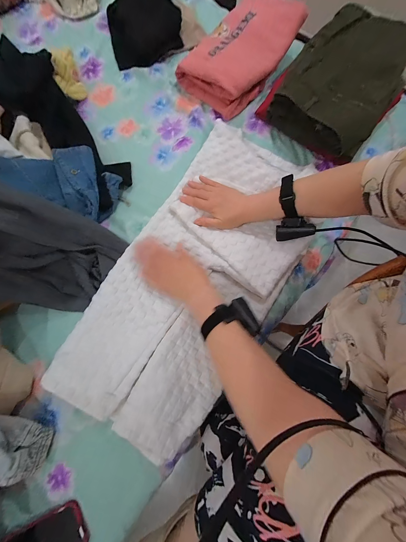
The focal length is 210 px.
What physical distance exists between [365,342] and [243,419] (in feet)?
0.71

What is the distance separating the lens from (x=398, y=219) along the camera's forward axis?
0.954 ft

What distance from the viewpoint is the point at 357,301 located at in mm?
367

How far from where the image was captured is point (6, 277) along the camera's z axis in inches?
14.38

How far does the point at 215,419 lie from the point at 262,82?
31.70 inches

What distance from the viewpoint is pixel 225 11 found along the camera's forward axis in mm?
683

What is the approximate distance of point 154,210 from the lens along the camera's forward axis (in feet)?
1.67

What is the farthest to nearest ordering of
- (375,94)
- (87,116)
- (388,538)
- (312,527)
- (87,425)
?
(87,116), (375,94), (87,425), (312,527), (388,538)

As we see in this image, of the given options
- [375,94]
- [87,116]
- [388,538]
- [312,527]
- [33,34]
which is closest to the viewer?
[388,538]

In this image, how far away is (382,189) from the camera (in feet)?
0.93

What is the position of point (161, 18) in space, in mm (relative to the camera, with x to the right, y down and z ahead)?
(-110, -666, 558)

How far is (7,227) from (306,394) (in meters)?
0.52

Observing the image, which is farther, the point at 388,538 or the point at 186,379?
the point at 186,379

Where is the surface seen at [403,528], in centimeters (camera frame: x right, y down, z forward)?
(12.8, 16.4, 13.5)

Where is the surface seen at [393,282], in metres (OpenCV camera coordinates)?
(0.332, 0.021, 0.368)

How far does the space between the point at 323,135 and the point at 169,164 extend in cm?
36.7

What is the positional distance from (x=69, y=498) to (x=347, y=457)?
0.50 m

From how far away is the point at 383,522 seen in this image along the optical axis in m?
0.14

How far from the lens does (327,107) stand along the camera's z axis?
47.6 cm

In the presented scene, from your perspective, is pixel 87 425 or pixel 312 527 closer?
pixel 312 527

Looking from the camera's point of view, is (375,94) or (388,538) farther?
(375,94)

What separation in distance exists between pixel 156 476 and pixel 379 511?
0.40 m

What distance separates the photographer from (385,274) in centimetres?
40.2
